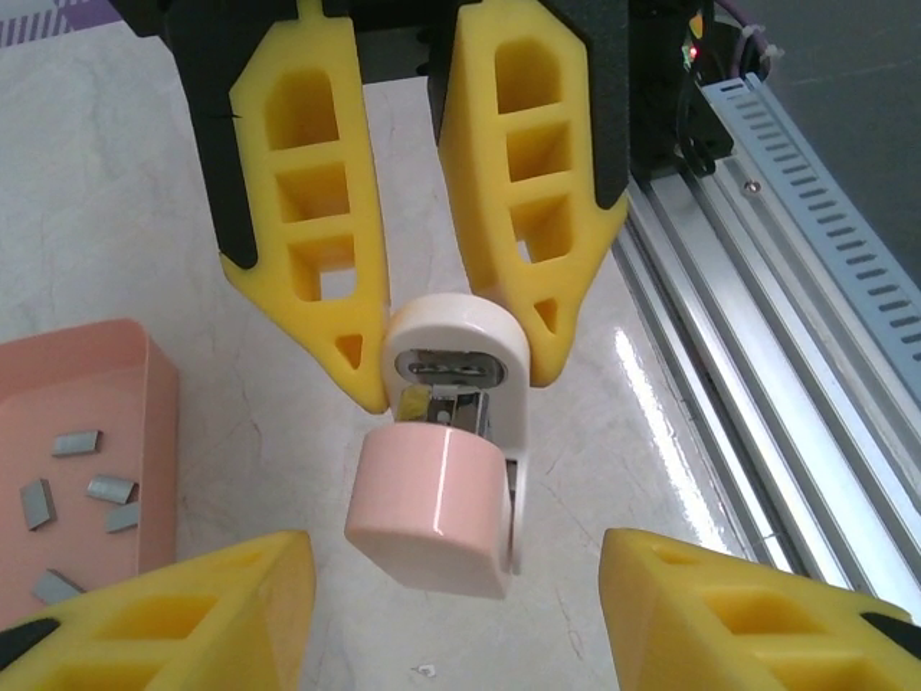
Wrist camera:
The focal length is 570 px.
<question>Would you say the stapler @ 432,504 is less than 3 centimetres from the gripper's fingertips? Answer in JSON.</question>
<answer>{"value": true}</answer>
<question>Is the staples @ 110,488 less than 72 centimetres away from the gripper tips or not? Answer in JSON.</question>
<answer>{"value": true}</answer>
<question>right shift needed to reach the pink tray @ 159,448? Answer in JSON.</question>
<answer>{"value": false}</answer>
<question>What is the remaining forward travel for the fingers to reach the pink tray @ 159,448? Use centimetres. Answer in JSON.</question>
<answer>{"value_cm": 18}</answer>
